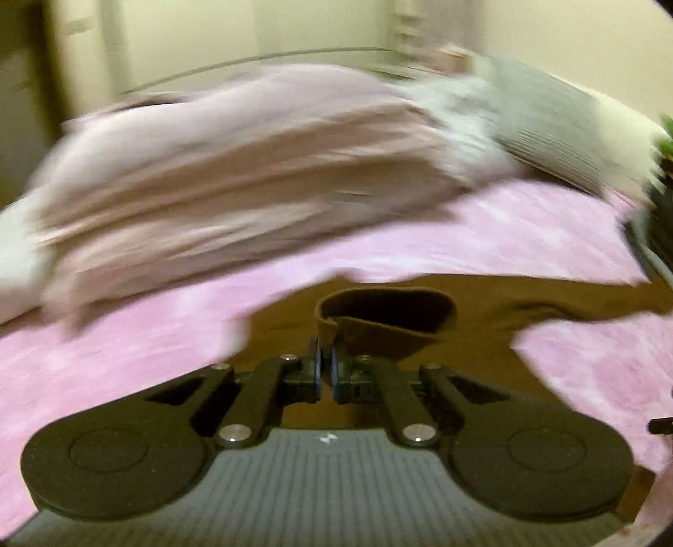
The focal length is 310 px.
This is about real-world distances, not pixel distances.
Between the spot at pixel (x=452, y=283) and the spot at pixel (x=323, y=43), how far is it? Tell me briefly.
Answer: About 182.5 cm apart.
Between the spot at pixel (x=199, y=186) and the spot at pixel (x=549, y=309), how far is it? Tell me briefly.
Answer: About 55.7 cm apart.
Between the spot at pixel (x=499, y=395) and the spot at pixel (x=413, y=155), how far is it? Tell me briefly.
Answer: About 49.3 cm apart.
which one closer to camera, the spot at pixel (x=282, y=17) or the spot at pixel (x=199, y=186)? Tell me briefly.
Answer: The spot at pixel (x=199, y=186).
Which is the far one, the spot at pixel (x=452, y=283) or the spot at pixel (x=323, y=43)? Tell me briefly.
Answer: The spot at pixel (x=323, y=43).
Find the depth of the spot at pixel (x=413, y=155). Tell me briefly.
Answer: 50.0 cm or so.
